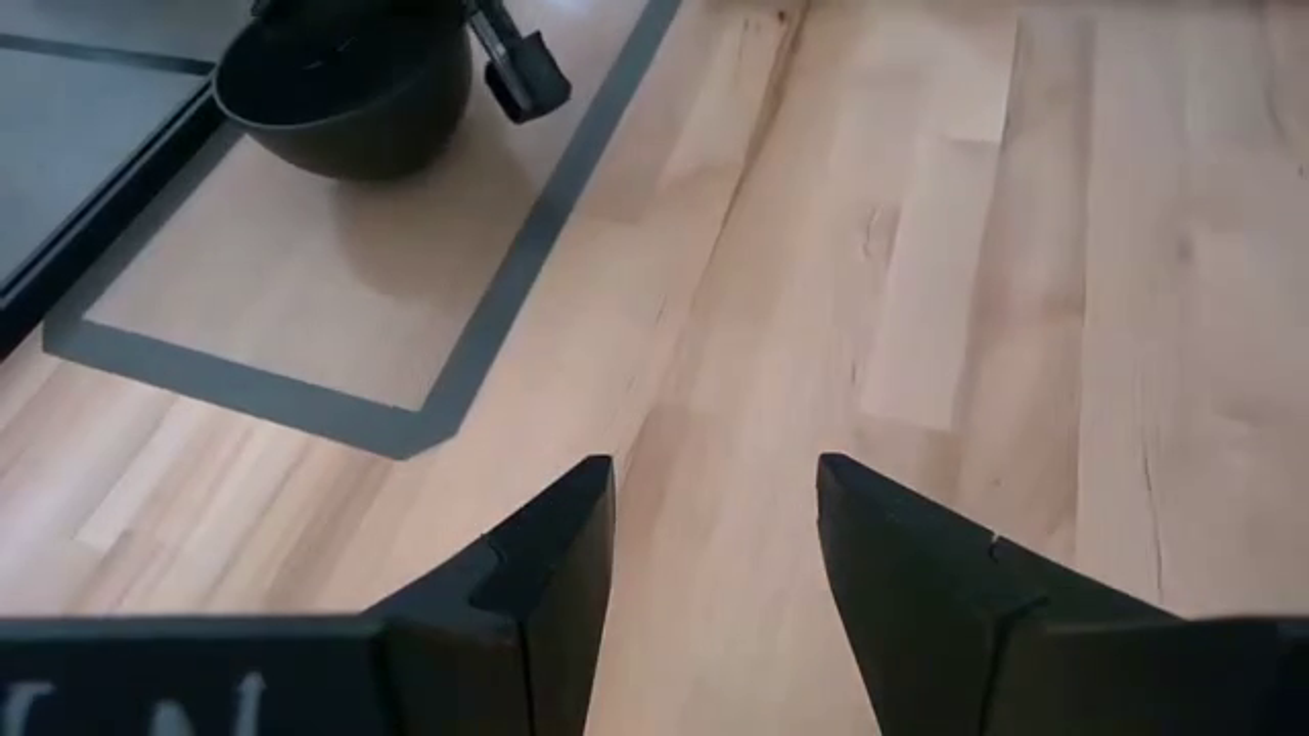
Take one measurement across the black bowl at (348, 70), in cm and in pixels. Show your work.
True size ~ 13.7 cm
Opposite edges: (217, 97), (467, 97)
Size in the image = 467 - 217 = 250 px
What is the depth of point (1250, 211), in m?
0.330
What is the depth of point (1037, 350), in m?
0.306
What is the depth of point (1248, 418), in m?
0.278
